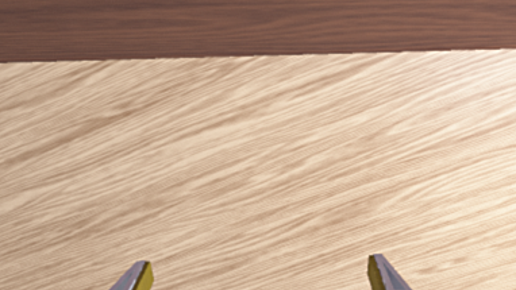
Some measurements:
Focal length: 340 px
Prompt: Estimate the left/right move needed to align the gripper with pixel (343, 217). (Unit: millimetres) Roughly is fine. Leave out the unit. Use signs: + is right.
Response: 62

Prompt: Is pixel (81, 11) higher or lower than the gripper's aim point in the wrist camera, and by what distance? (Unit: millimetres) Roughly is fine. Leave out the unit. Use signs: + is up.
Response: 93

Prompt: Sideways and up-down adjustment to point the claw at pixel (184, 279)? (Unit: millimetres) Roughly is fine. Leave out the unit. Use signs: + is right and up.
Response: (-82, -143)

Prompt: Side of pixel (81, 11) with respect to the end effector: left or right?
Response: left

